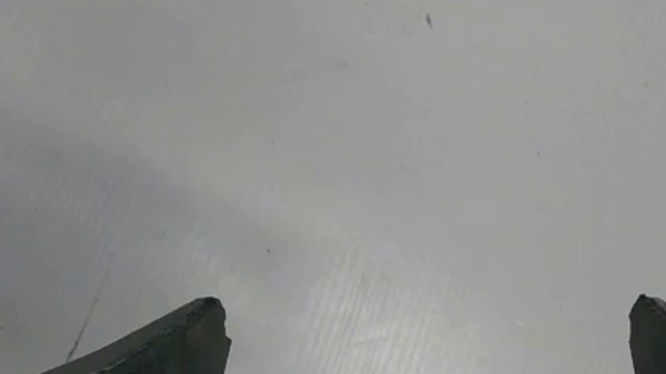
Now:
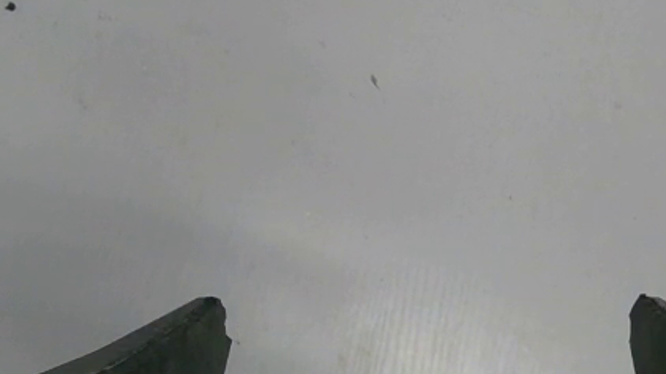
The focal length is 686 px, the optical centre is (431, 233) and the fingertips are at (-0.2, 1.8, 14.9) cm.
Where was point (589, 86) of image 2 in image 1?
[605, 71]
